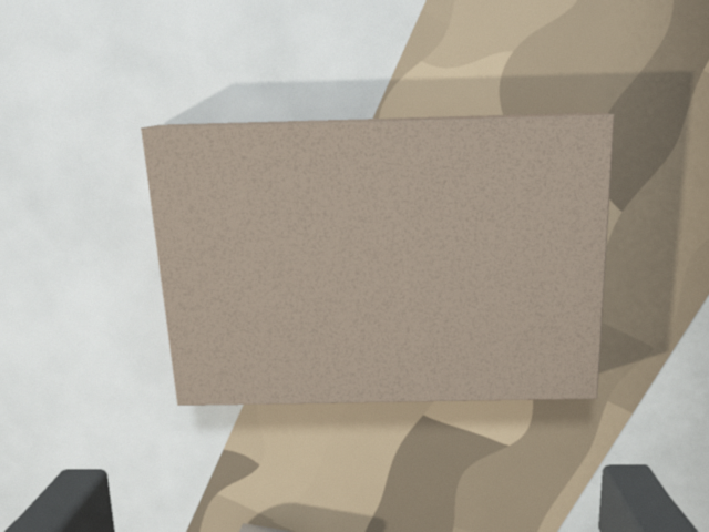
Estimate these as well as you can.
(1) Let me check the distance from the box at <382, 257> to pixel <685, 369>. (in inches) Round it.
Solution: Straight line: 7 inches.
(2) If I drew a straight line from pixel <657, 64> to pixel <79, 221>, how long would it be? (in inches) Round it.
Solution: approx 12 inches
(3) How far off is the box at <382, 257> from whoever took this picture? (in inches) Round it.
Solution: I'd estimate 13 inches.
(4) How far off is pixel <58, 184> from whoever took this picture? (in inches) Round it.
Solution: About 14 inches.
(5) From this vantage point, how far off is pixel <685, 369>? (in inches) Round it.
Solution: Roughly 14 inches from the viewpoint.
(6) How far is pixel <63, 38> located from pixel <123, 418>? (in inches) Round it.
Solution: Roughly 8 inches in a straight line.
